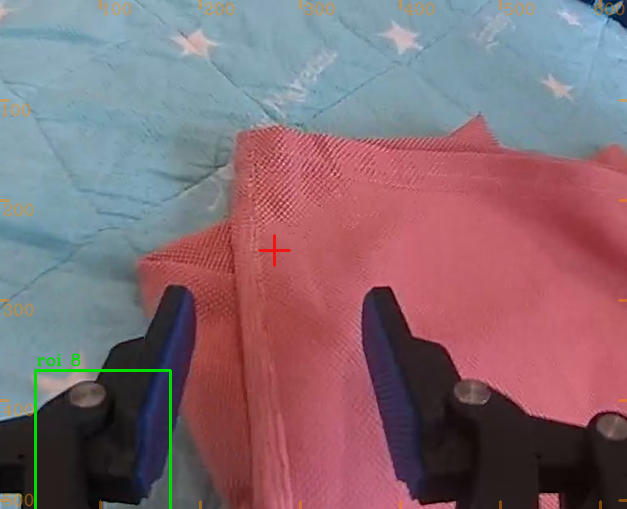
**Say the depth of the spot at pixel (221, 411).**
5.2 inches

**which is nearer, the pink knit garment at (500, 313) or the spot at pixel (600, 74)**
the pink knit garment at (500, 313)

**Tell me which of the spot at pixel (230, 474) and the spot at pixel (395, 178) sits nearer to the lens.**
the spot at pixel (230, 474)

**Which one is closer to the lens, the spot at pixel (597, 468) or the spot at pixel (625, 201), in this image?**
the spot at pixel (597, 468)

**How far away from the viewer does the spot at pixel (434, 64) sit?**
10.0 inches

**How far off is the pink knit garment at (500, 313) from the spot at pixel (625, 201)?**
3.5 inches

